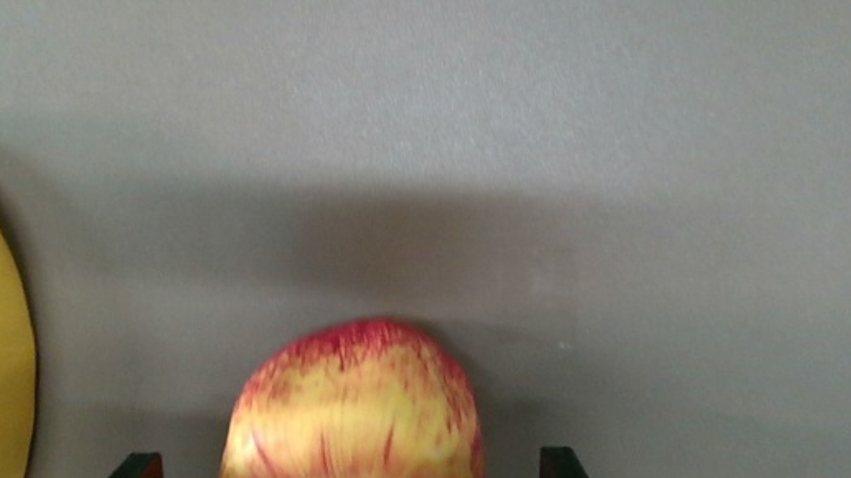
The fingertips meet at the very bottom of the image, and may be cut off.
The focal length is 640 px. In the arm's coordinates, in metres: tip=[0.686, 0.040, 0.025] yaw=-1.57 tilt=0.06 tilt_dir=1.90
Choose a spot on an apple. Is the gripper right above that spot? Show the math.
Apple: pixel (353, 463)
Where the gripper would land: (355, 464)
Error right in the picture: about 0.003 m
Error up in the picture: about 0.014 m
Picture right, in the arm's axes = (cos(yaw), sin(yaw)) = (cos(-1.57), sin(-1.57)) = (0.001, -1.000)
Picture up, in the arm's axes = (-sin(yaw), cos(yaw)) = (1.000, 0.001)
Move = error right * picture right + error up * picture up = 0.003 * (0.001, -1.000) + 0.014 * (1.000, 0.001) = (0.014, -0.003) m
New position = tip + move = (0.686, 0.040) + (0.014, -0.003) = (0.700, 0.037) m
Length of the move = sqrt(0.014^2 + (-0.003)^2) = 0.014 m
Lined up (within 0.02 m)? 0.014 < 0.02, so yes
